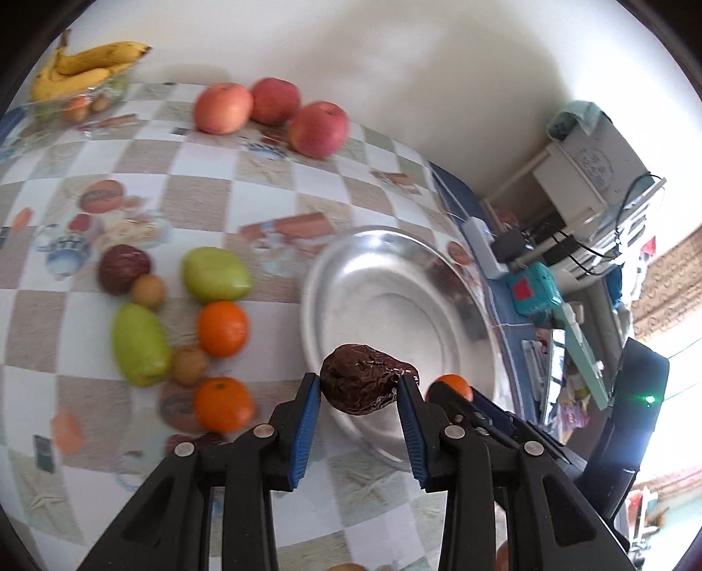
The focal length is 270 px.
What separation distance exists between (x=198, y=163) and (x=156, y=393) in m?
0.215

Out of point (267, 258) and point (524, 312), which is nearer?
point (267, 258)

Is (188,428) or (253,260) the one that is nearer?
(188,428)

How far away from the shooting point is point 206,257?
0.154m

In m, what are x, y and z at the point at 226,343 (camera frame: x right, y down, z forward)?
(-0.078, 0.021, 0.150)

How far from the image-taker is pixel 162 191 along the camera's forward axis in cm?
17.9

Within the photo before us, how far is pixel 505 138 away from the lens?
0.461 metres

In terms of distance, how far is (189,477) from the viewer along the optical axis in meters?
0.053

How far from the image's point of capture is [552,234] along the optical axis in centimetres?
47.8

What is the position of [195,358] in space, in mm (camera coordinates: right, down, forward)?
(-96, 30, 140)

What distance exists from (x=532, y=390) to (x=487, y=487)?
16.65 inches

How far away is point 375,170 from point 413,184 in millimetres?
80

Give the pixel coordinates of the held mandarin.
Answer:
(456, 383)

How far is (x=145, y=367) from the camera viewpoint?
112mm

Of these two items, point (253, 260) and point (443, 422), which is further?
point (253, 260)

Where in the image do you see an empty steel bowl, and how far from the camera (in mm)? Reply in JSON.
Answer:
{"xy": [395, 272], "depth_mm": 290}

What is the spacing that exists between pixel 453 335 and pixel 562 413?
38.8 cm

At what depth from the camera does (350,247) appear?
0.774ft

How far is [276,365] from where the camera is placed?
0.612 ft
